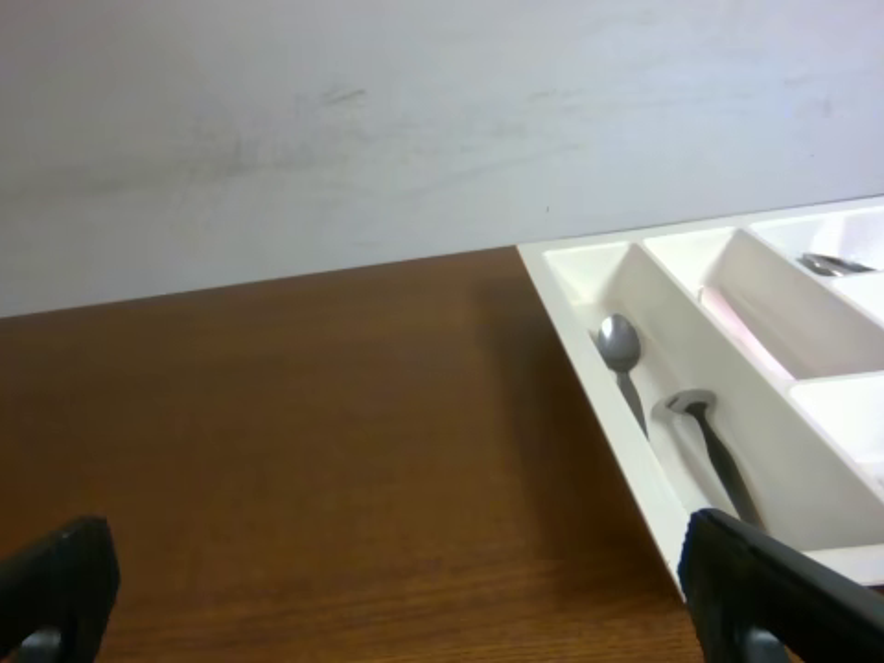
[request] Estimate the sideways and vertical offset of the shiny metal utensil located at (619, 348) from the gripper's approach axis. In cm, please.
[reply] 15.3 cm right and 12.4 cm down
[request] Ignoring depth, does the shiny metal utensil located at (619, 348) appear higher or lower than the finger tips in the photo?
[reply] higher
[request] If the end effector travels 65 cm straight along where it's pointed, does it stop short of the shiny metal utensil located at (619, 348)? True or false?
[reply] false
